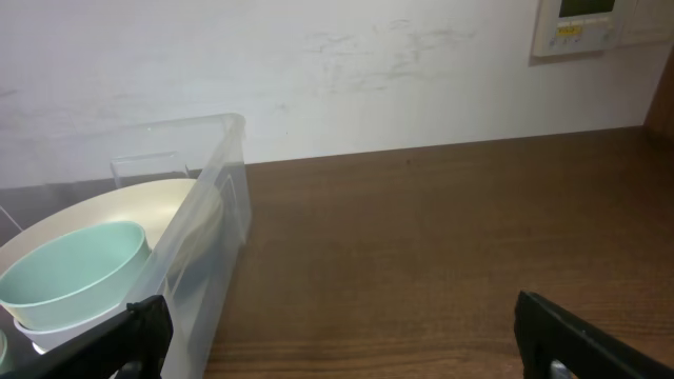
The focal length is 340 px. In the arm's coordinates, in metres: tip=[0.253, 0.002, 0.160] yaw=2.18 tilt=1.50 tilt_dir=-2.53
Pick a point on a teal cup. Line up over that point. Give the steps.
Teal cup: at (73, 267)
Spot straight below the gripper: below the image
Gap right in the image ≈ -0.180 m
Gap up in the image ≈ 0.105 m
Image right, in the arm's axes = (cos(yaw), sin(yaw)) = (cos(2.18), sin(2.18)) = (-0.572, 0.820)
Image up, in the arm's axes = (-sin(yaw), cos(yaw)) = (-0.820, -0.572)
Move = gap right × image right + gap up × image up = -0.180 × (-0.572, 0.820) + 0.105 × (-0.820, -0.572) = (0.017, -0.208) m
New position = tip + move = (0.253, 0.002) + (0.017, -0.208) = (0.270, -0.206) m
Length of the move = √(0.017² + (-0.208)²) = 0.209 m
Lined up to begin with (within 0.02 m)? 0.209 ≥ 0.02, so no
